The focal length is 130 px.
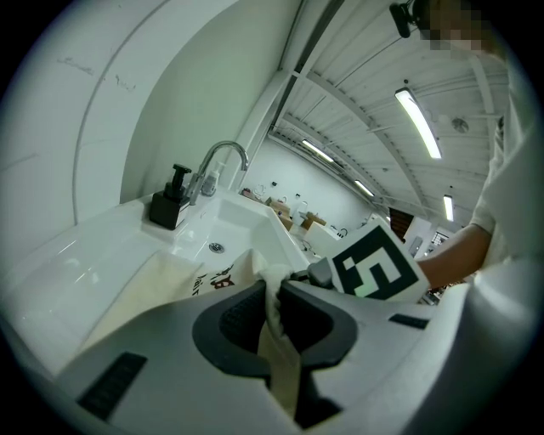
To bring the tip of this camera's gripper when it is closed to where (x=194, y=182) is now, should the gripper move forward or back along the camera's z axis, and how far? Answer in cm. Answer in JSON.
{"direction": "forward", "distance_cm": 28.7}

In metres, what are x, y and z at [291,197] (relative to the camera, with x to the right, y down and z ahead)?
(0.846, -0.824, 5.056)

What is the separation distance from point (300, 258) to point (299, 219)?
501.6 centimetres

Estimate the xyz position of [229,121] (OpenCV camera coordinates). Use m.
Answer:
(-0.352, -0.840, 0.927)

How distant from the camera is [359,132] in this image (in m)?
2.250

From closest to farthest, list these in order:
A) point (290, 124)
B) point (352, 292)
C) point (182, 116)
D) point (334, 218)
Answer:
point (352, 292)
point (182, 116)
point (290, 124)
point (334, 218)

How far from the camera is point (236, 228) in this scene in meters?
0.755

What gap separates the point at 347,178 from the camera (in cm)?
468.3

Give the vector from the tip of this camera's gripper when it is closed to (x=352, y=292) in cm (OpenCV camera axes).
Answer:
(5.5, 0.4, -2.9)

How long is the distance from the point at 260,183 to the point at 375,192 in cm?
470.4

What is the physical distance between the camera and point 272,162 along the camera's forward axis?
463.3 centimetres

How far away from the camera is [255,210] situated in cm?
83.4

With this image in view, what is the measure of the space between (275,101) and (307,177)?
121.45 inches

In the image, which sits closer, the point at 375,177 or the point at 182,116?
the point at 182,116

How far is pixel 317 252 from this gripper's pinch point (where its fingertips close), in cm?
342.7

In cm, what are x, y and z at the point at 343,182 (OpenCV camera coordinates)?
(297.5, -146.5, 473.2)

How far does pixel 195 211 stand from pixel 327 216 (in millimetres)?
5591

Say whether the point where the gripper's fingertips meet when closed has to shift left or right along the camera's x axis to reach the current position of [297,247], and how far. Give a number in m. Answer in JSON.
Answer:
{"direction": "right", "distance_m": 0.098}

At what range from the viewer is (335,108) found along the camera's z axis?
6.430 feet

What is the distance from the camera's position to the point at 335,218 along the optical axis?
5312 mm

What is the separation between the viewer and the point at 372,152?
2624 mm

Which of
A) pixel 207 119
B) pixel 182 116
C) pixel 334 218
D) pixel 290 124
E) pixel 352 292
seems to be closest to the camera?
pixel 352 292

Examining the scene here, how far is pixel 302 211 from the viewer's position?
520.6cm

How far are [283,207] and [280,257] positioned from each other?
107.33 inches

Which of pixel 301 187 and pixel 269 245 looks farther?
pixel 301 187

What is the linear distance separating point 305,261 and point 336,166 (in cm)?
523.6

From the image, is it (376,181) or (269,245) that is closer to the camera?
(269,245)
